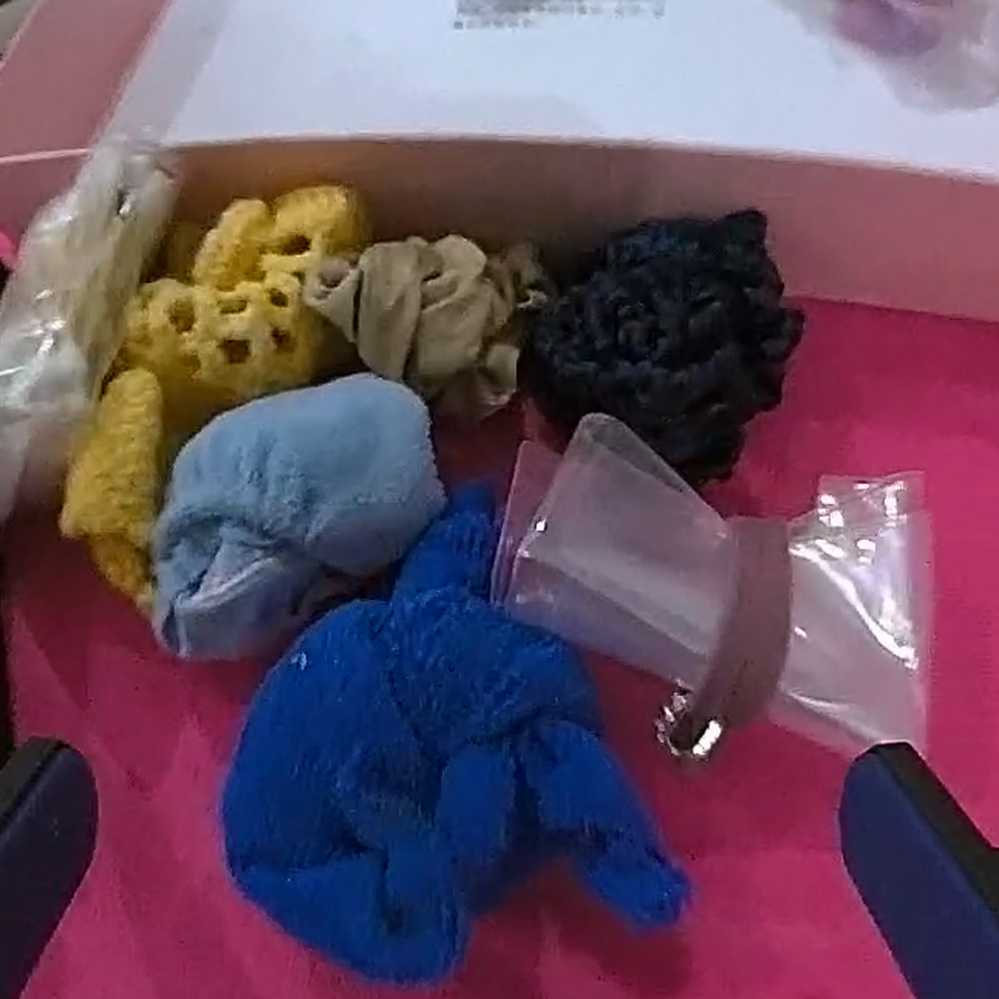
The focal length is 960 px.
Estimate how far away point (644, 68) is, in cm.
23.2
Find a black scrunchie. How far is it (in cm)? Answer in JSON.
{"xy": [668, 328], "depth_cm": 16.9}
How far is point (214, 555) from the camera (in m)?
0.165
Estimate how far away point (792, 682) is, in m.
0.150
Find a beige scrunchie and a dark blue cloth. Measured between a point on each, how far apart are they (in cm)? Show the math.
Beige scrunchie: at (444, 313), depth ≈ 17.7 cm
Dark blue cloth: at (444, 777), depth ≈ 13.9 cm
Offset across the image ≈ 7.6 cm
Depth offset = 17.7 − 13.9 = 3.8 cm
Straight-line distance = √(offset across the image² + depth offset²) = √(7.6² + 3.8²) = 8.5 cm
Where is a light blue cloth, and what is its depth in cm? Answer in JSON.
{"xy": [305, 514], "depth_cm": 16.1}
